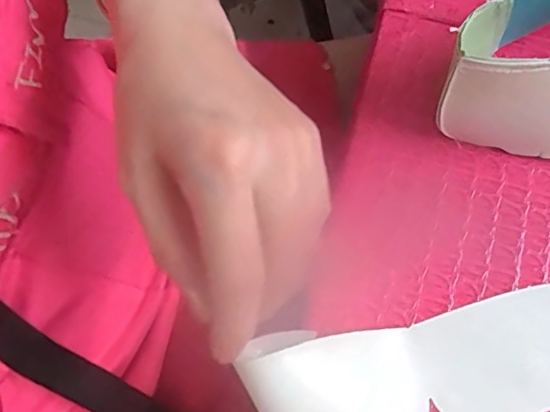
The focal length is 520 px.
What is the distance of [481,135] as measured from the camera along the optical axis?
288 mm

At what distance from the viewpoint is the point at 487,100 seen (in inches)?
10.25

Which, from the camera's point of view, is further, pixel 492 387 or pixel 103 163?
pixel 103 163

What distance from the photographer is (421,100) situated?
32.0cm

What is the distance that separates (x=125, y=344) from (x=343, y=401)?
0.531 feet

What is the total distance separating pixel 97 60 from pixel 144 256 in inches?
5.81

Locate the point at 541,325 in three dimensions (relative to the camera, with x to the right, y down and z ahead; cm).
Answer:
(14.1, 6.3, 26.3)

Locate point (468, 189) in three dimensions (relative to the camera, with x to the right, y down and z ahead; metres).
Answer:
(0.116, -0.010, 0.297)

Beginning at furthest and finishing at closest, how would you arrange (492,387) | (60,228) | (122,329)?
(122,329)
(60,228)
(492,387)

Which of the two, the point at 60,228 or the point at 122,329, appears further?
the point at 122,329

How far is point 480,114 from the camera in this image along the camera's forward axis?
272mm

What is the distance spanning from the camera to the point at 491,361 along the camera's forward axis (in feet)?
0.85

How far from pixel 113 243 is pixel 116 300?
0.120 feet

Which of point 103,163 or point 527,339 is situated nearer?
point 527,339

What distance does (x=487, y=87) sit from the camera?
9.90 inches

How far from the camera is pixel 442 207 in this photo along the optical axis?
0.29 metres

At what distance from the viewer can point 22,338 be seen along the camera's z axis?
0.30m

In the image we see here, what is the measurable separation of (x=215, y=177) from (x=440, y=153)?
0.19m

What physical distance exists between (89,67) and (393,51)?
214 mm

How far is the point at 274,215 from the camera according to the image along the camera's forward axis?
0.17 metres

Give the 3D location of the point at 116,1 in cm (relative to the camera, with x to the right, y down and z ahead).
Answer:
(-6.0, -8.0, 20.3)

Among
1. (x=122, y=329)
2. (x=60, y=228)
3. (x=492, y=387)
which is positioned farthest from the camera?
(x=122, y=329)

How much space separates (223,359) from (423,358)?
0.402ft
